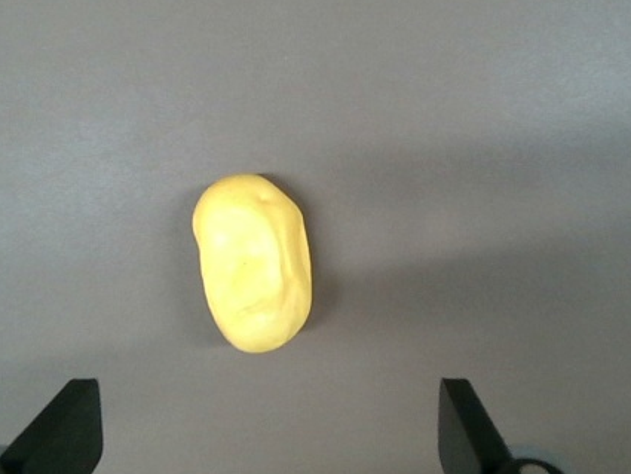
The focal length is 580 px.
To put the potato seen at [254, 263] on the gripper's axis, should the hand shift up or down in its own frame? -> up
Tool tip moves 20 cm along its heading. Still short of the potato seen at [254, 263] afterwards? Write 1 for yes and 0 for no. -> 0
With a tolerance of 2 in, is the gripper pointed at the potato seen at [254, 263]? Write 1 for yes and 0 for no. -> 1
